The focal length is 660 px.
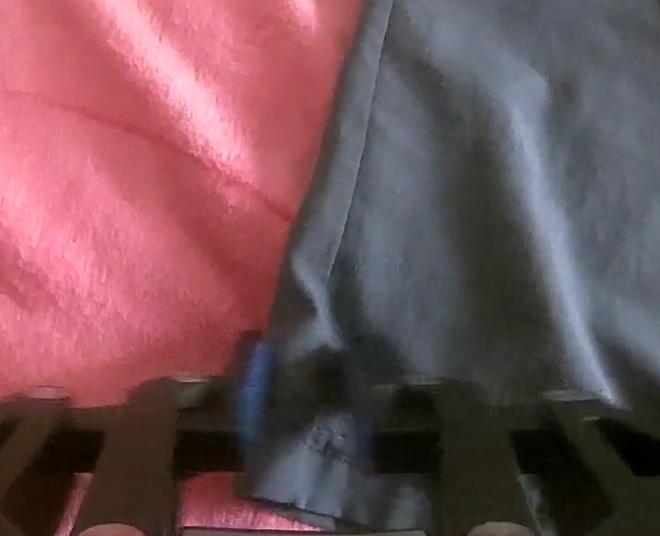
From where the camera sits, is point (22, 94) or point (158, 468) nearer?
point (158, 468)

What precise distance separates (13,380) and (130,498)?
0.308 feet

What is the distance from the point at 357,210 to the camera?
0.159 meters

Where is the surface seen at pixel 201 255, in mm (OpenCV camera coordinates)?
(-31, -3, 162)

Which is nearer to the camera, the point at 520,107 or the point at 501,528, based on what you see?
the point at 501,528

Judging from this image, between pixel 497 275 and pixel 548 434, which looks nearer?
pixel 548 434

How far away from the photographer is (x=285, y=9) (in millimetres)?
185

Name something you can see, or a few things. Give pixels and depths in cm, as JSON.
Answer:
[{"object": "dark blue shorts", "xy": [613, 110], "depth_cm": 17.8}, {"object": "pink floral blanket", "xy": [93, 110], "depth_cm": 16.9}]

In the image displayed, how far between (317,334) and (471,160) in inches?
2.38

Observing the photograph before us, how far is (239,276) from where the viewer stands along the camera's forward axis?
0.161 m

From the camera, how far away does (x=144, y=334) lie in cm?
15.5

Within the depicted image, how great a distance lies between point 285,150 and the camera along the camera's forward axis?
17.1 centimetres

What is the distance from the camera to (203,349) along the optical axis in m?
0.156

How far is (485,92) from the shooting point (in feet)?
0.557

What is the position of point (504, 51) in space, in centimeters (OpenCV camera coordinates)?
(5.0, -6.1, 17.8)

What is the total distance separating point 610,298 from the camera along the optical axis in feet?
0.520

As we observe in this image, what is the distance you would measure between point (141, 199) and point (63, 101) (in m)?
0.038

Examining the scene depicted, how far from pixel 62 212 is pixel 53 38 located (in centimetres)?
5.6
